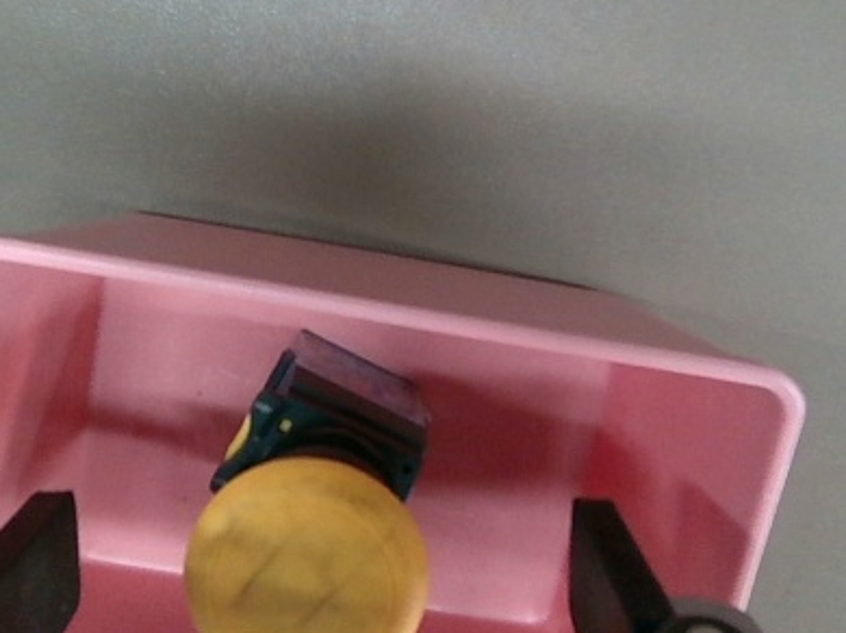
measured fingertip distance to the pink tray located at (363, 289):
4.9 centimeters
L/R offset to the yellow button located at (304, 571):
0.2 centimeters to the left
the yellow button located at (304, 571) camera depth:
12.9 centimeters
